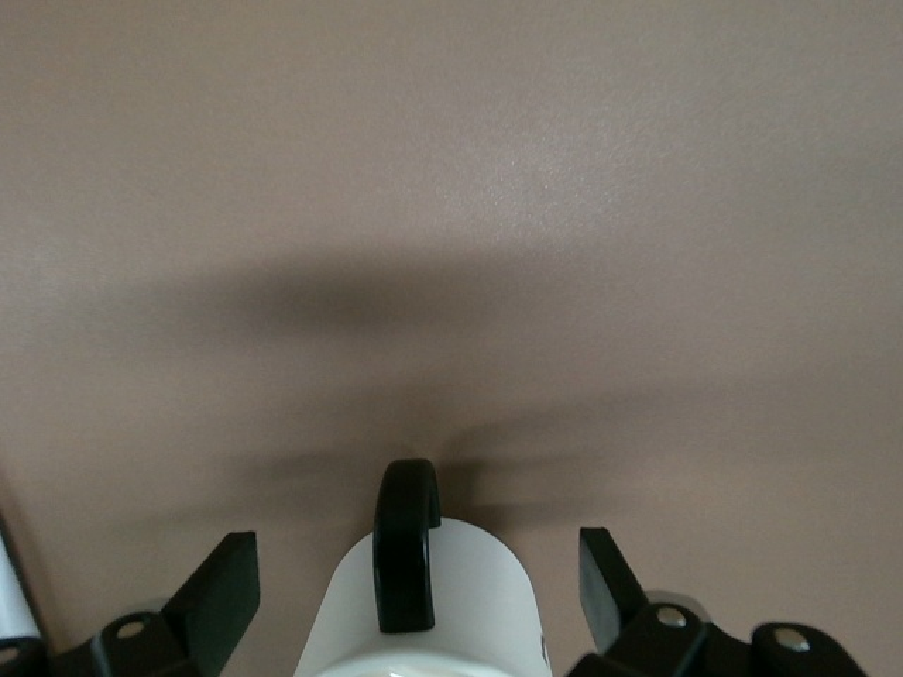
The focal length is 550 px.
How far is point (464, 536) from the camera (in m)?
0.21
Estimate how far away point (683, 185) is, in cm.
20.4
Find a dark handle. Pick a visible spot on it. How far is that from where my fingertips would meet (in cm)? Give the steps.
Where the fingertips would meet: at (418, 539), depth ~ 16.4 cm
Dark handle: at (409, 492), depth ~ 16.8 cm
Ahead = object depth - fingertip depth = 16.8 - 16.4 = 0.4 cm
Right of the fingertips ~ -0.3 cm
Down from the fingertips ~ -1.3 cm
Total distance = sqrt(ahead**2 + right**2 + down**2) = sqrt(0.4**2 + (-0.3)**2 + (-1.3)**2) = 1.4 cm
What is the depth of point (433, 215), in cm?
20.6
